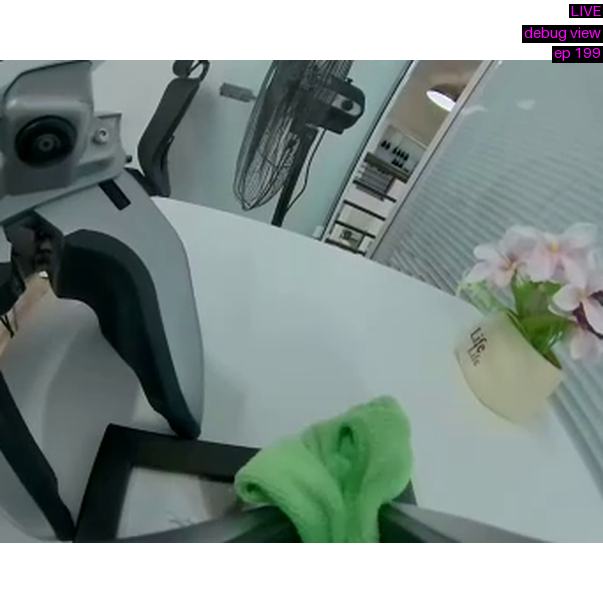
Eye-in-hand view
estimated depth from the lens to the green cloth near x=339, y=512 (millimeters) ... 73
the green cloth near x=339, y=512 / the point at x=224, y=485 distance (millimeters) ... 51
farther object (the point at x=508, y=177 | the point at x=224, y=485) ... point at x=508, y=177
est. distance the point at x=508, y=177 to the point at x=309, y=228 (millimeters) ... 1487
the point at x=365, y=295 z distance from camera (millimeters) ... 311
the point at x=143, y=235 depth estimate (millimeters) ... 100
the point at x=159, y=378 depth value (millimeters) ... 101
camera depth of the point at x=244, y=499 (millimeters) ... 84
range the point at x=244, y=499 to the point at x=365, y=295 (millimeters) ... 262
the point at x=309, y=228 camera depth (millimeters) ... 1954
